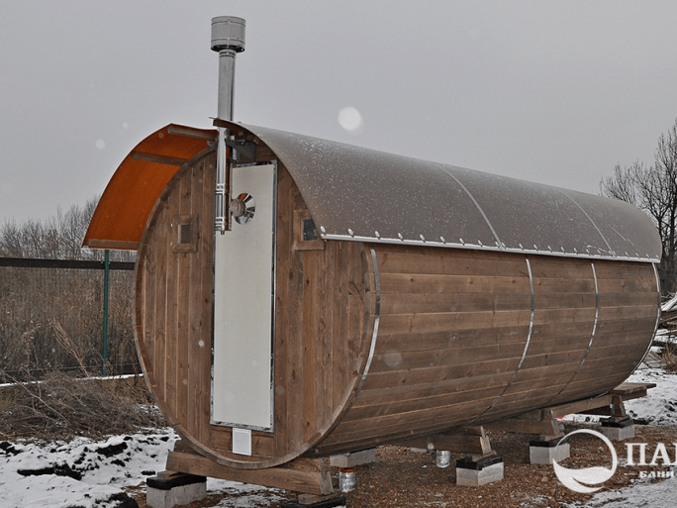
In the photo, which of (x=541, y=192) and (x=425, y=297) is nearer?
(x=425, y=297)

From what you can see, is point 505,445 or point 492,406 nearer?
point 492,406

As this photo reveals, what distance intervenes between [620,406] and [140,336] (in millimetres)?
5889

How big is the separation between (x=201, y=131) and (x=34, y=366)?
615cm

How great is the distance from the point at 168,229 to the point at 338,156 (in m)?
1.70

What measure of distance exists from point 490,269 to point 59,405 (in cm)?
511

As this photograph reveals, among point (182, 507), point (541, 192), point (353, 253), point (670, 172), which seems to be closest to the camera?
point (353, 253)

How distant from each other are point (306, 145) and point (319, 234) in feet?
2.96

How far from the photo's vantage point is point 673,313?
17027mm

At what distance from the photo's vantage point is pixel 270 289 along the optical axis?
595 centimetres

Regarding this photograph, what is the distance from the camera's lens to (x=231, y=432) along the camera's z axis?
6174mm

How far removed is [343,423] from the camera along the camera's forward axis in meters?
5.60

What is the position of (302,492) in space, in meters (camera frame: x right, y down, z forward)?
(-0.25, 1.67, 5.69)

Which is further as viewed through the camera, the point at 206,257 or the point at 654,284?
the point at 654,284

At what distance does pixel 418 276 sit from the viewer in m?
5.87

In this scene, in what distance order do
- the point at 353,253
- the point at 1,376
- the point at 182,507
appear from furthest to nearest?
the point at 1,376 → the point at 182,507 → the point at 353,253

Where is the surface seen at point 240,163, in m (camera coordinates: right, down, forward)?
(-0.74, -0.67, 6.10)

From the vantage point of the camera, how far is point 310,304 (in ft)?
18.8

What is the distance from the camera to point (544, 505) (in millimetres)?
6569

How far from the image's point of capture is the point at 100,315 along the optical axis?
38.9 feet

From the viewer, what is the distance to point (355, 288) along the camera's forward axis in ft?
18.0

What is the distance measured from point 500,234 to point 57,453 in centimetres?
468

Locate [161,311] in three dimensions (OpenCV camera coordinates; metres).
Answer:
(-1.46, 0.47, 6.75)
